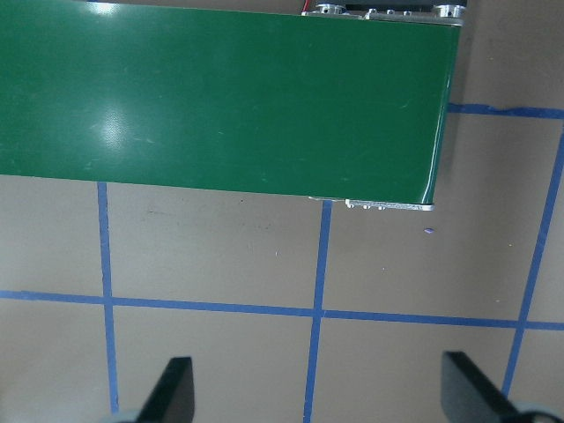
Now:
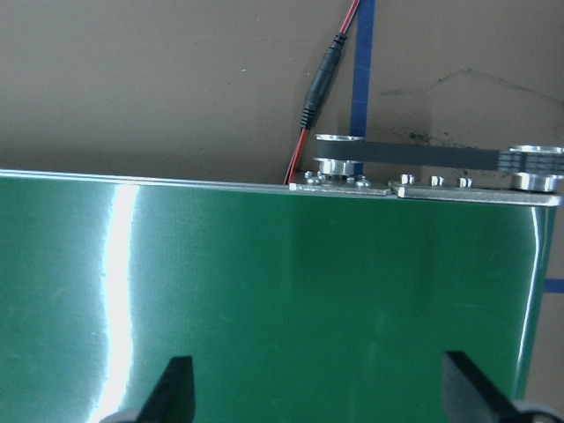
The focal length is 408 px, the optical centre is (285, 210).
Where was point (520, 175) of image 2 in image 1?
[440, 8]
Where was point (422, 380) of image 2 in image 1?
[378, 140]
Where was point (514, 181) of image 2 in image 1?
[436, 13]
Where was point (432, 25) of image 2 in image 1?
out of view
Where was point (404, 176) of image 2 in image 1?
[371, 9]
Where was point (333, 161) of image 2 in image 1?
[327, 5]
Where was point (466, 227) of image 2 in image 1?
[406, 40]
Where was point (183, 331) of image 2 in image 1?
[234, 109]
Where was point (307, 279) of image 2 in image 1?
[310, 74]
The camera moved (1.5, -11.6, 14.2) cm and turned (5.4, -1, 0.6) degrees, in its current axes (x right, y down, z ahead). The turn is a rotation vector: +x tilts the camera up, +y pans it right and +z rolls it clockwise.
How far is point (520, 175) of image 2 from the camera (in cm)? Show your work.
Match in image 1: (440, 8)
Lens distortion: small
Without the rotation = (440, 8) rotated by (-5.4, 1, -0.6) degrees = (440, 51)
Shift in y = 51 − 175 = -124 px
Pixels from centre = 51 − 210 = -159 px
Depth = (focal length × move down − pixels from centre × move ahead) ÷ shift = (408 × (-11.6) − (-159) × 14.2) ÷ (-124) = (-4732.8 − (-2257.8)) ÷ (-124) = -2475 ÷ (-124) = 20.0 cm
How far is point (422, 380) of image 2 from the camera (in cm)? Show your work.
Match in image 1: (378, 140)
Lens distortion: small
Without the rotation = (378, 140) rotated by (-5.4, 1, -0.6) degrees = (384, 178)
Shift in y = 178 − 380 = -202 px
Pixels from centre = 178 − 210 = -32 px
Depth = (focal length × move down − pixels from centre × move ahead) ÷ shift = (408 × (-11.6) − (-32) × 14.2) ÷ (-202) = (-4732.8 − (-454.4)) ÷ (-202) = -4278.4 ÷ (-202) = 21.2 cm
